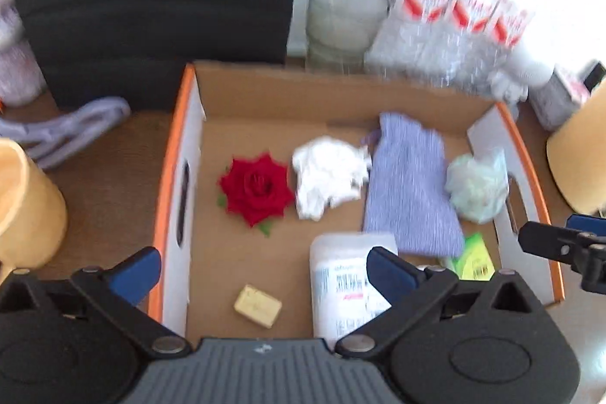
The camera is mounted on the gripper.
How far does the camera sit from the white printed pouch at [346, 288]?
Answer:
8.0 in
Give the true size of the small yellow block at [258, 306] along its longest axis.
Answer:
1.3 in
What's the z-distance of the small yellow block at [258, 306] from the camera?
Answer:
8.8 in
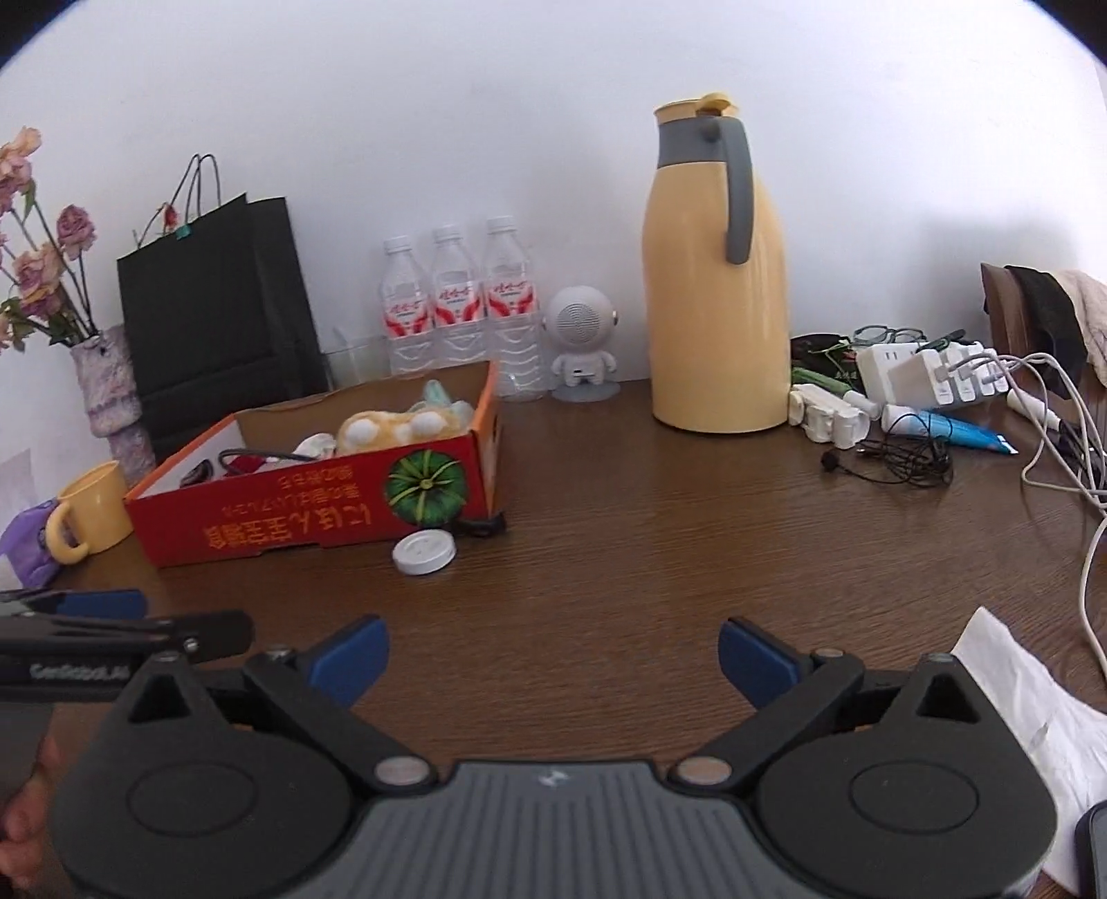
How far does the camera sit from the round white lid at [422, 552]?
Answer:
12.6 in
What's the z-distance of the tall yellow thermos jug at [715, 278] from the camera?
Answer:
15.3 in
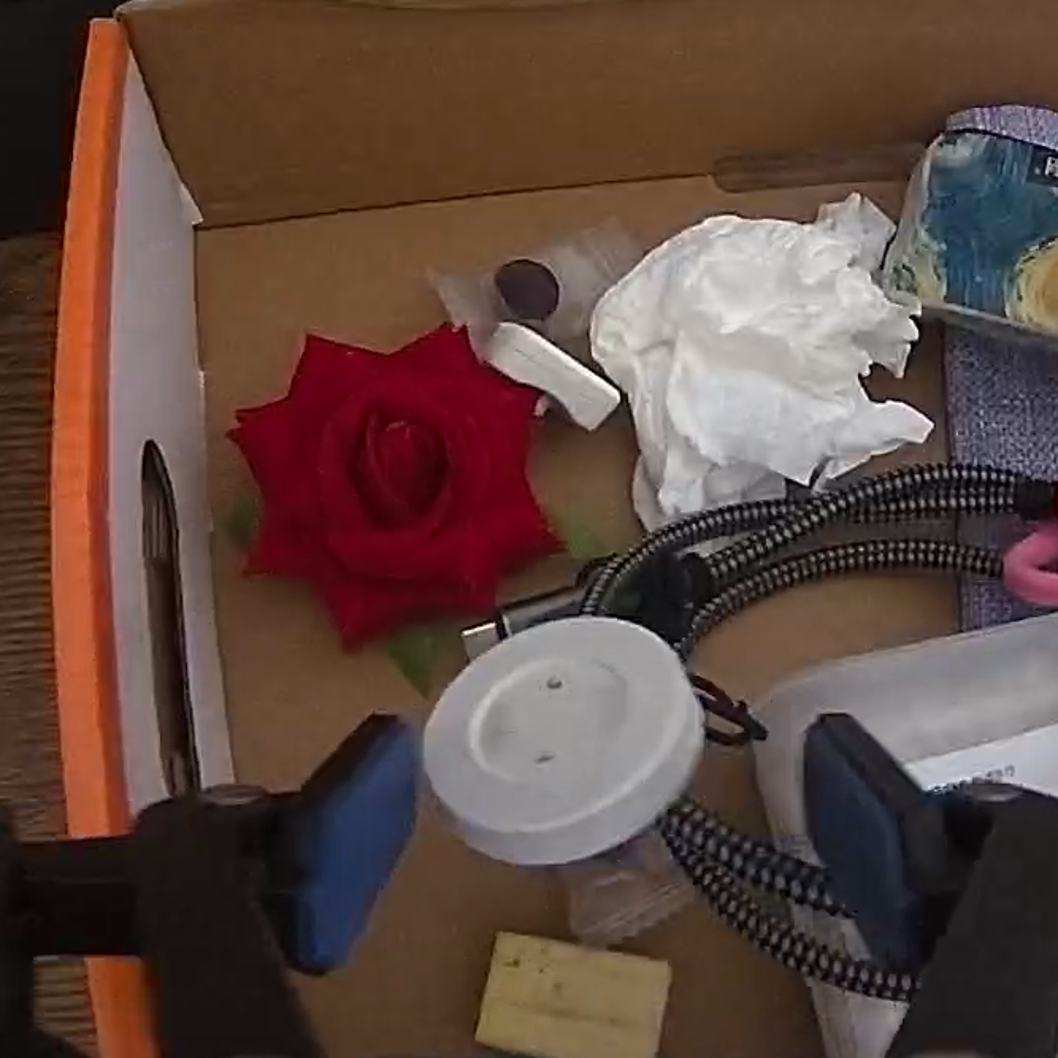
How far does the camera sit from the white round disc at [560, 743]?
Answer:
5.9 in
